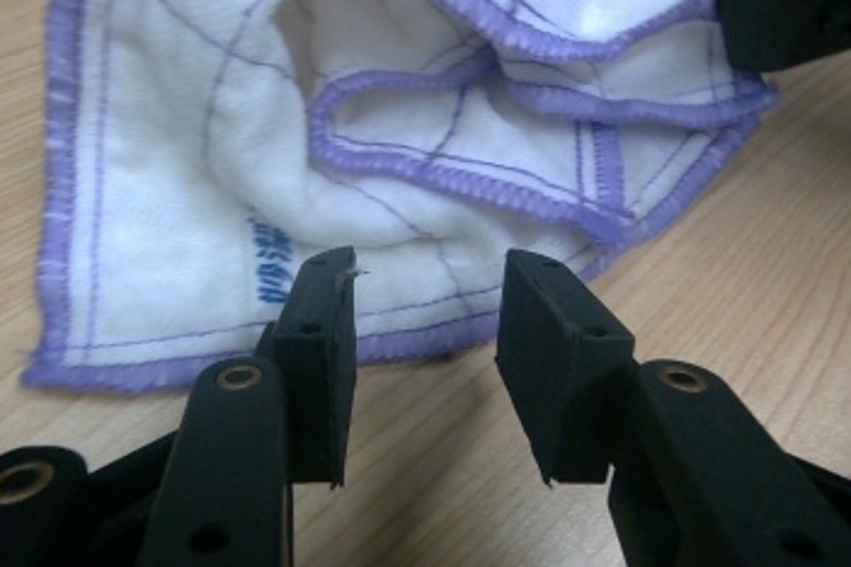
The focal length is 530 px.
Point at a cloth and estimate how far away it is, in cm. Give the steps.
Pixel: (440, 124)
Opposite edges: (49, 189), (699, 189)
Size in pixels = 699 - 49 = 650 px
Physical size ~ 16.0 cm
Depth = focal length * physical size / size in pixels = 530 * 16.0 / 650 = 13.0 cm
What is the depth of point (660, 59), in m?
0.128
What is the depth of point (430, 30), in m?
0.123
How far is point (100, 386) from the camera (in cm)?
10.6
